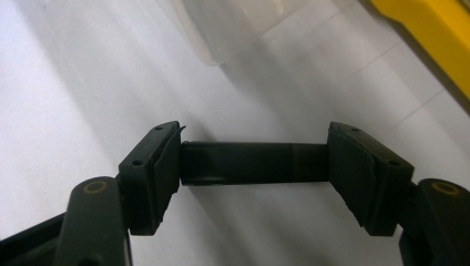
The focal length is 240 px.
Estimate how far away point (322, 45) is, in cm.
11.9
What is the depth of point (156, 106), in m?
0.12
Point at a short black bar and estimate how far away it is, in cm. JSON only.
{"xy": [216, 163], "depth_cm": 8.9}
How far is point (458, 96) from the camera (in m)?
0.11
